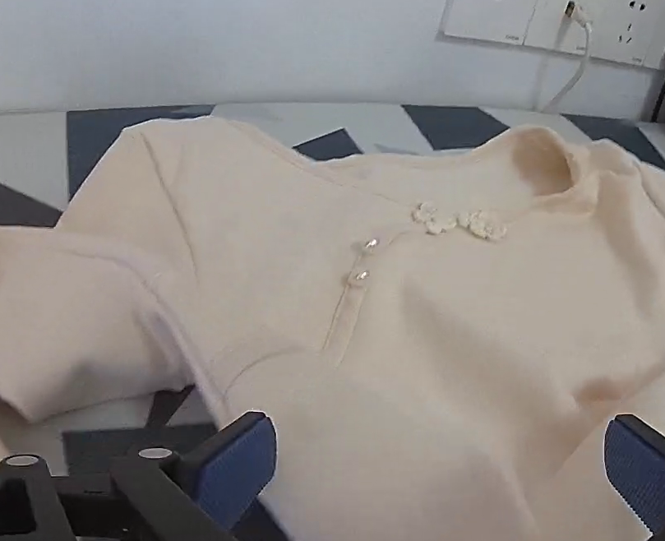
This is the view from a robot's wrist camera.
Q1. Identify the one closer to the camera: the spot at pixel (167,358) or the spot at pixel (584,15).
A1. spot at pixel (167,358)

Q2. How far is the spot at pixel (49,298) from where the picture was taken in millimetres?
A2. 224

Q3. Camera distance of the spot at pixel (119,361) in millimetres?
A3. 224

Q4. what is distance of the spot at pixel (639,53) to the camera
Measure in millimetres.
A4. 550

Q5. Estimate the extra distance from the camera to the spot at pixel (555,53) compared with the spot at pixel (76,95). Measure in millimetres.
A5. 124

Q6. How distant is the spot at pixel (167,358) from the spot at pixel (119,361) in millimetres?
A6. 20

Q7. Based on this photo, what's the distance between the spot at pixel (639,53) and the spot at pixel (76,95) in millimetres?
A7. 532

